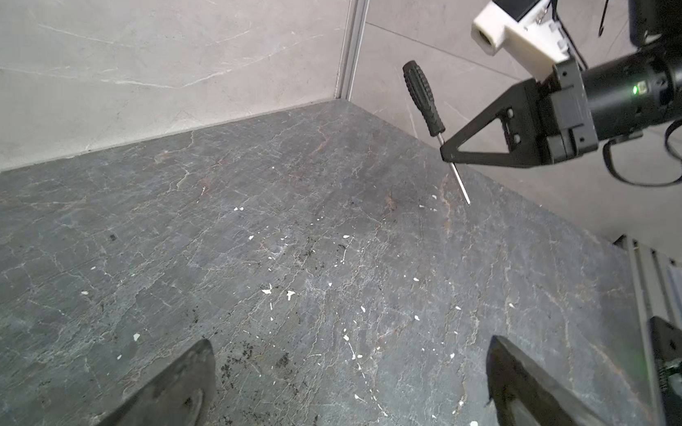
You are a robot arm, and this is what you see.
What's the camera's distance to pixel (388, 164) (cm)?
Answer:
54.6 cm
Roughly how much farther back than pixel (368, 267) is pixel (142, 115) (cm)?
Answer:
11.8 cm
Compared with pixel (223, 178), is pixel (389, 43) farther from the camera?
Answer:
yes
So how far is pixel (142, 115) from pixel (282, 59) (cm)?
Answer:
29.7 cm
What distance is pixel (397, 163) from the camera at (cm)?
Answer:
55.8 cm
